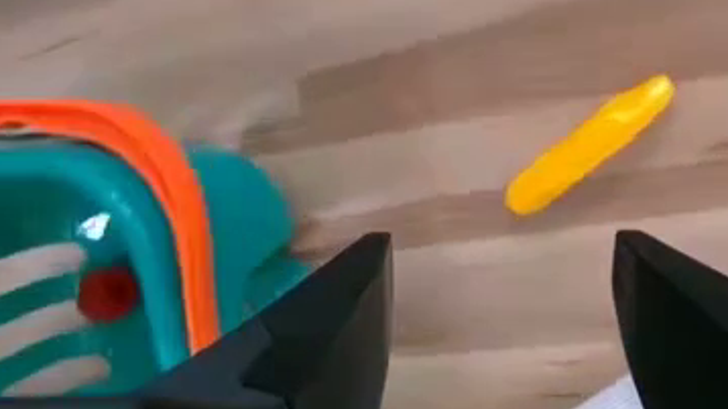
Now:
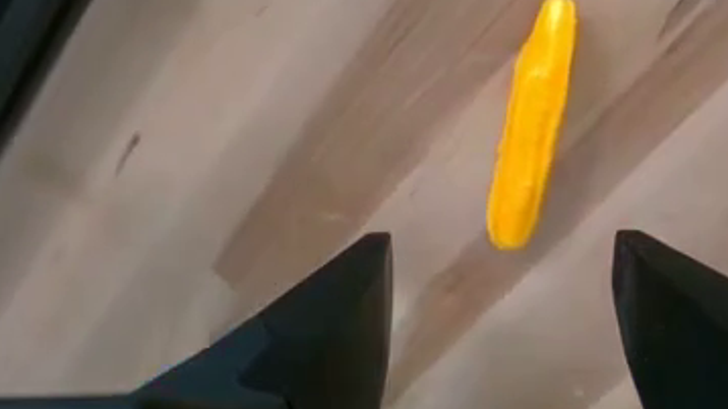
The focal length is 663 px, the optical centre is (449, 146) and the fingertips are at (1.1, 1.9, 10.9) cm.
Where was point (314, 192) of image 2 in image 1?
[412, 81]
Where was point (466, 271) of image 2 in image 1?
[468, 207]
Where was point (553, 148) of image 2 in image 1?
[591, 171]
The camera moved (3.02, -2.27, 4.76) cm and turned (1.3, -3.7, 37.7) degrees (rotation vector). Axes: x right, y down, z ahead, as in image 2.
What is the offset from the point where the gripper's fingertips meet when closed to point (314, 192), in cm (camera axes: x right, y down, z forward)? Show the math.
In image 1: (412, 81)
Lens distortion: small
With the camera's turn undone = (412, 81) rotated by (-1.3, 3.7, -37.7) degrees = (425, 118)
Shift in x = 425 − 314 = 111 px
Pixels from centre = 425 − 449 = -24 px
Depth = (focal length × move right − pixels from centre × move ahead) / shift = (663 × 3.02 − (-24) × 4.76) / 111 = (2002.26 − (-114.24)) / 111 = 2116.5 / 111 = 19.1 cm
Right of the camera = (x − centre x) × depth / focal length = (314 − 449) × 19.1 / 663 = -3.9 cm
Down from the camera = (y − centre y) × depth / focal length = (192 − 146) × 19.1 / 663 = 1.3 cm
From the fingertips = (right, down, depth) − fingertips = (-3.9, 1.3, 19.1) − (1.1, 1.9, 10.9) = (-5.0, -0.6, 8.2) cm
Between the fingers? no
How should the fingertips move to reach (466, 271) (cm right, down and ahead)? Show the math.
In image 1: (468, 207)
Lens distortion: small
With the camera's turn undone = (468, 207) rotated by (-1.3, 3.7, -37.7) degrees = (546, 183)
Shift in y = 183 − 271 = -88 px
Pixels from centre = 183 − 146 = 37 px
Depth = (focal length × move down − pixels from centre × move ahead) / shift = (663 × (-2.27) − 37 × 4.76) / (-88) = (-1505.01 − 176.12) / (-88) = -1681.13 / (-88) = 19.1 cm
Right of the camera = (x − centre x) × depth / focal length = (466 − 449) × 19.1 / 663 = 0.5 cm
Down from the camera = (y − centre y) × depth / focal length = (271 − 146) × 19.1 / 663 = 3.6 cm
From the fingertips = (right, down, depth) − fingertips = (0.5, 3.6, 19.1) − (1.1, 1.9, 10.9) = (-0.6, 1.7, 8.2) cm
Between the fingers? no
